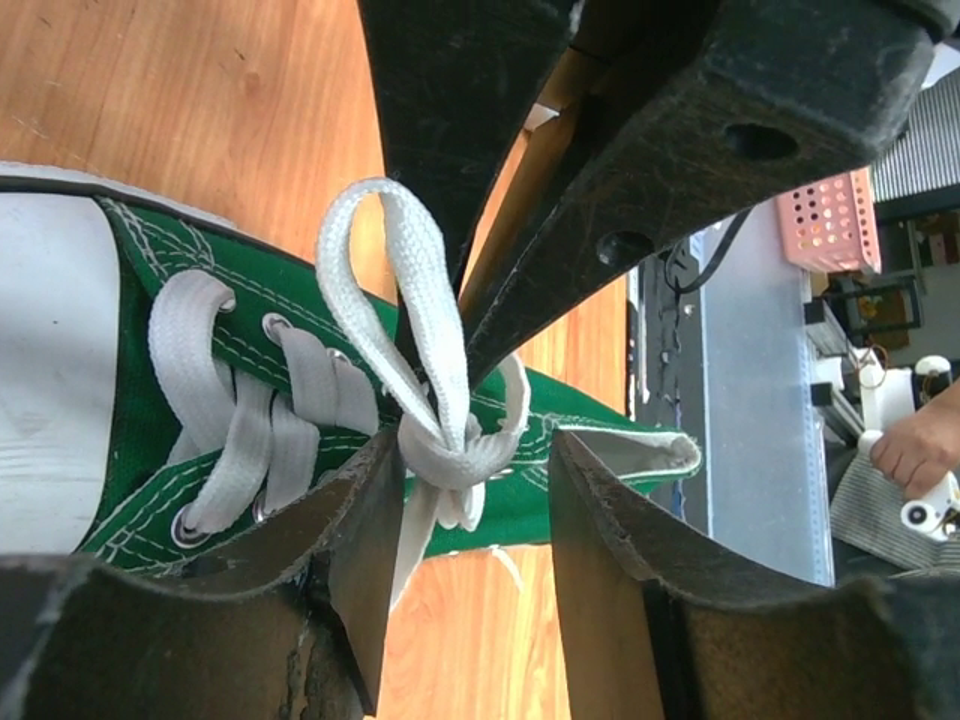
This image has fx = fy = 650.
Operator: which way do i move the gripper sideways to get away from the white shoelace at column 243, row 420?
Robot: right
Operator: gripper right or left of the sneaker at column 111, row 383?
Robot: right
